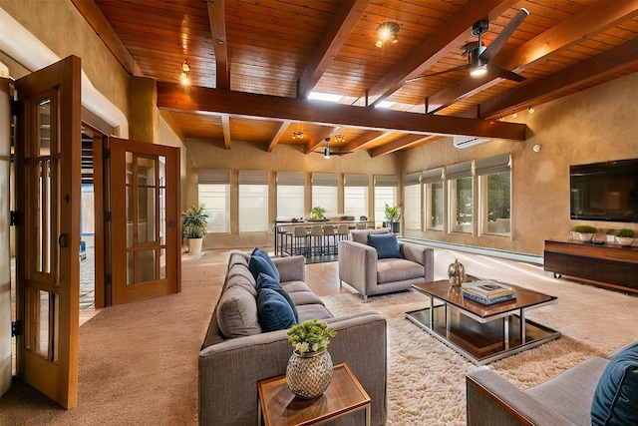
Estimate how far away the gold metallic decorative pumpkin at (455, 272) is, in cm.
285.4
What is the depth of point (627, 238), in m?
4.02
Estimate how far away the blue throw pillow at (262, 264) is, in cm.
242.5
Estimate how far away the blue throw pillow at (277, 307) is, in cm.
150.6
